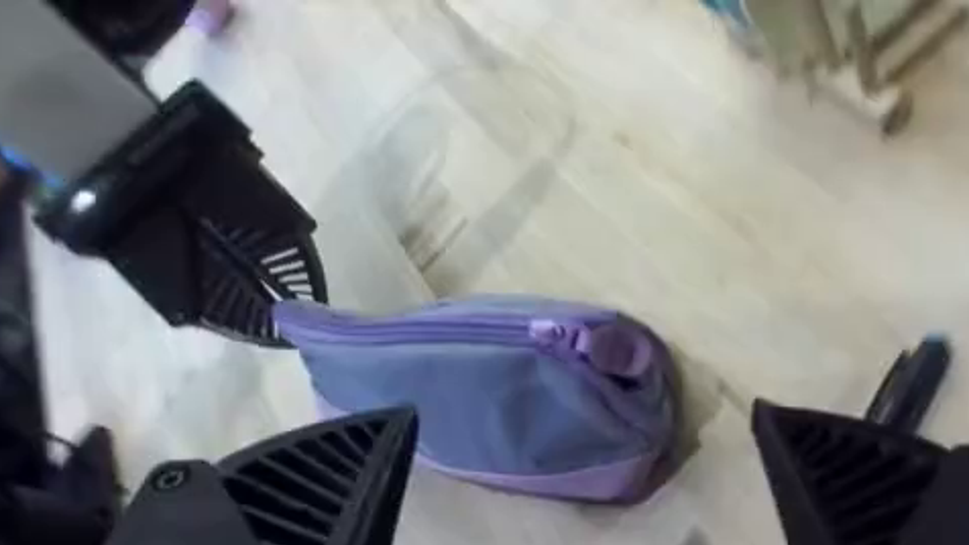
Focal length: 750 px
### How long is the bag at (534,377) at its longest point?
about 6.9 inches

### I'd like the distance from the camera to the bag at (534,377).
about 11.2 inches

